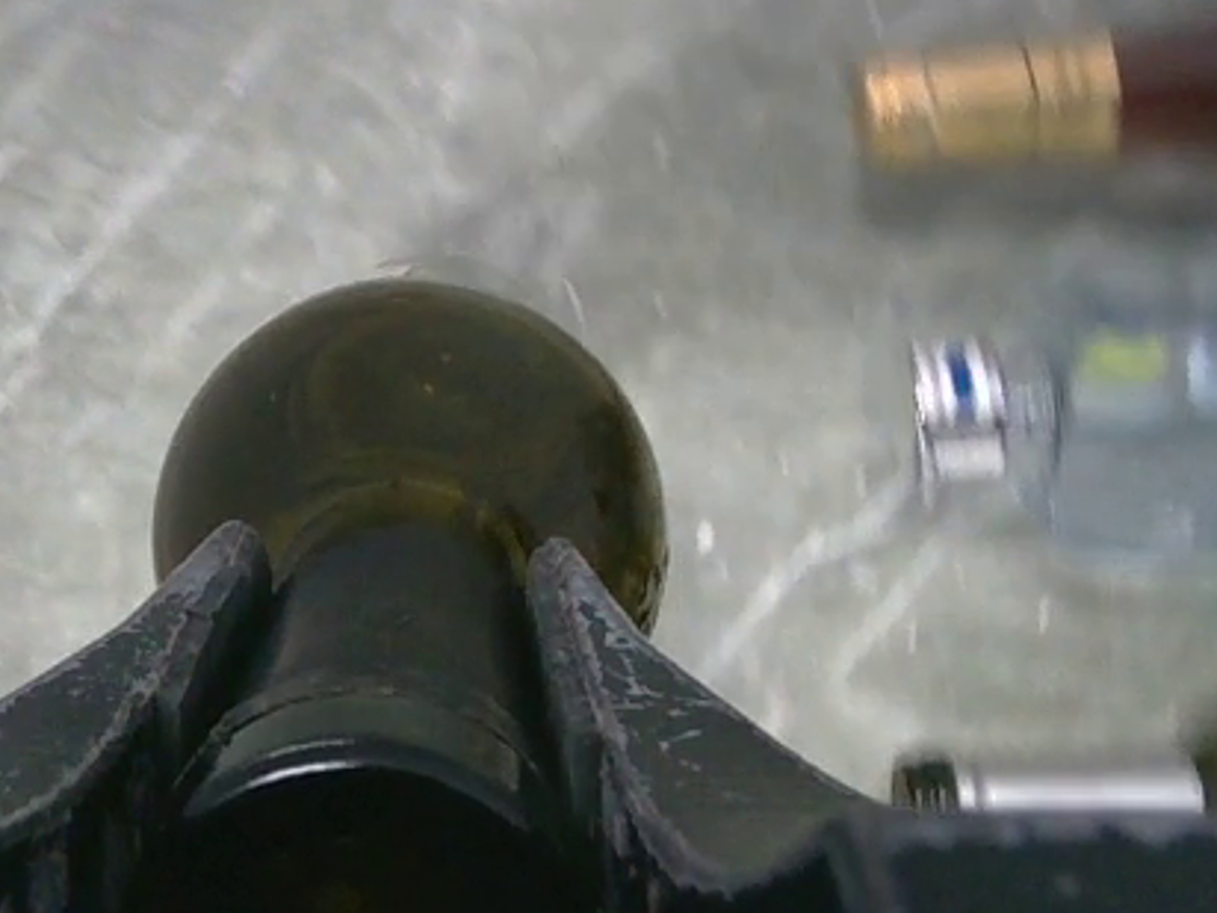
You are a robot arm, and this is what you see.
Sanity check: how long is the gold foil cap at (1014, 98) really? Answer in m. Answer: 0.063 m end to end.
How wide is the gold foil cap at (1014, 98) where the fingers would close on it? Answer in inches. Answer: About 1.1 in across.
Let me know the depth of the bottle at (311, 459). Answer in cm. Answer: Roughly 16.3 cm from the viewpoint.
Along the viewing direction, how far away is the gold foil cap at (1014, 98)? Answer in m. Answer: Maybe 0.319 m.
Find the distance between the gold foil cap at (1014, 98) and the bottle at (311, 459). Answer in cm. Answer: I get 23.7 cm.
